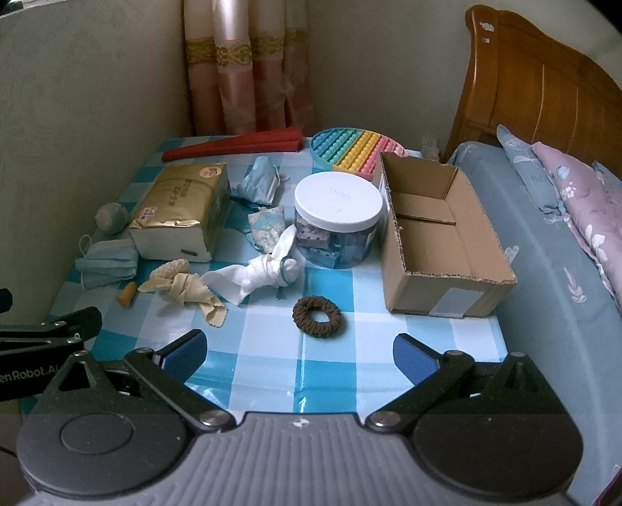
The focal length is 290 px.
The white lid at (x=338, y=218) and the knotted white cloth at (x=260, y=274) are 93 millimetres apart.
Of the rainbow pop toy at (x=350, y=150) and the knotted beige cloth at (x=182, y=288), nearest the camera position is the knotted beige cloth.
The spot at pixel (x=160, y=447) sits 47 millimetres from the camera.
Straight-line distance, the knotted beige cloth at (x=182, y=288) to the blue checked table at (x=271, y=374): 123 millimetres.
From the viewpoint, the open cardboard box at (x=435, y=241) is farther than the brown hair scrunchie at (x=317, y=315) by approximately 75 millimetres.
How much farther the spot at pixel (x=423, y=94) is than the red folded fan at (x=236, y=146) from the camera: 487 millimetres.
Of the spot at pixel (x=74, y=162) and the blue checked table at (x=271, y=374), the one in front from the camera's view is the blue checked table at (x=271, y=374).
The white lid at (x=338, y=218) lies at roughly 280 millimetres from the camera.
